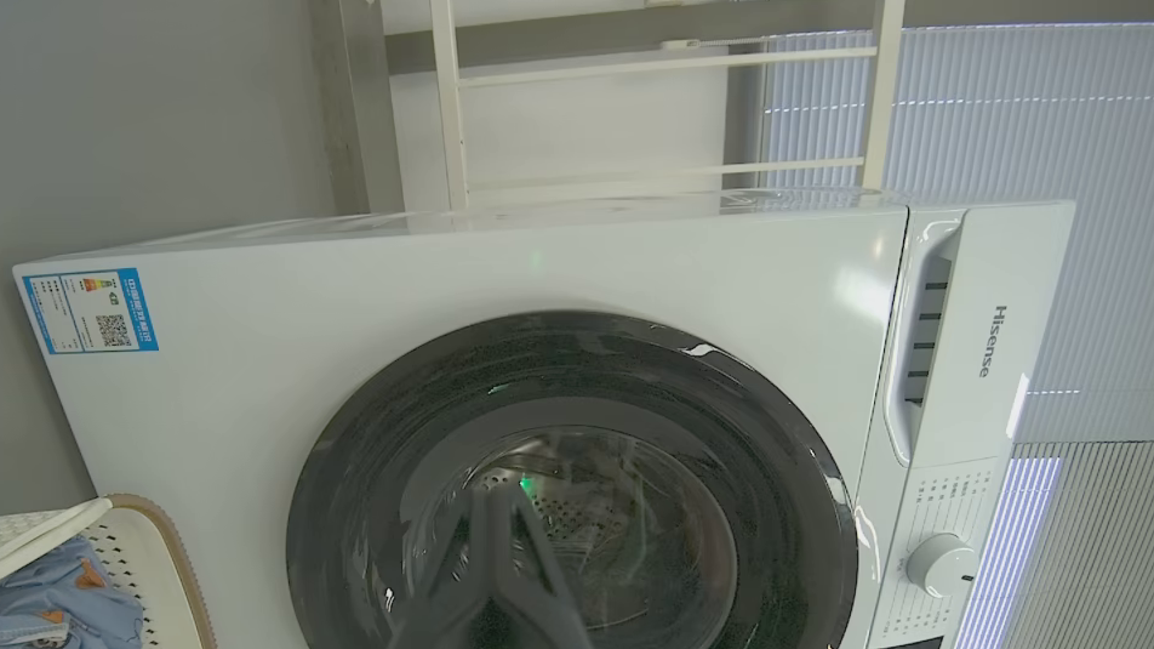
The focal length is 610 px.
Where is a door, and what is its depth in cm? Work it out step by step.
Position in the image: (764, 487)
Endpoints: (305, 464), (839, 601)
Span in pixels = sqrt((839 - 305)^2 + (601 - 464)^2) = 551 px
Physical span ≈ 42.4 cm
Depth = focal length * physical span / span in pixels = 610 * 42.4 / 551 = 46.9 cm
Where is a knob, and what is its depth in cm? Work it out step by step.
Position in the image: (942, 568)
Endpoints: (925, 591), (962, 539)
Span in pixels = sqrt((962 - 925)^2 + (591 - 539)^2) = 64 px
Physical span ≈ 5.1 cm
Depth = focal length * physical span / span in pixels = 610 * 5.1 / 64 = 48.6 cm
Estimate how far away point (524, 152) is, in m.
1.06
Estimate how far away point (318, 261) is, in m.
0.43
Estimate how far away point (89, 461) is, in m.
0.51
